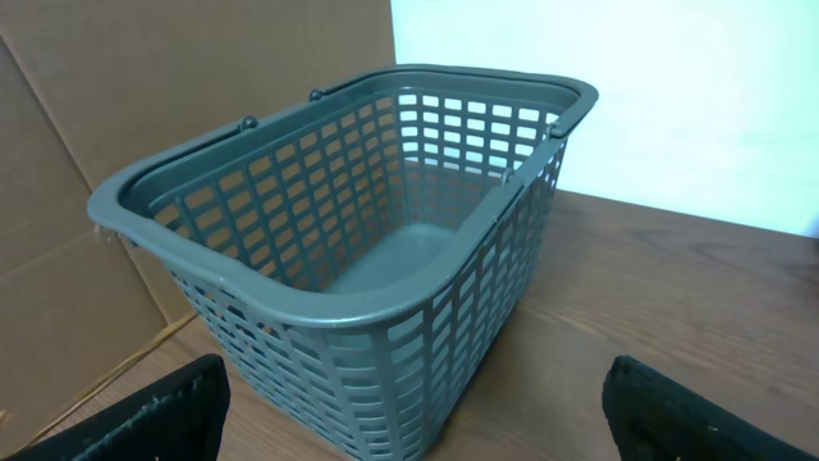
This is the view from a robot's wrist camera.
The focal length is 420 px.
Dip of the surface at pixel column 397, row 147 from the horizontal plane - 90 deg
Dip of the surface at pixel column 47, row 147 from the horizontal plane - 89 deg
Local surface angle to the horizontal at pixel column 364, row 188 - 89 deg
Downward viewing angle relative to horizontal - 35 deg
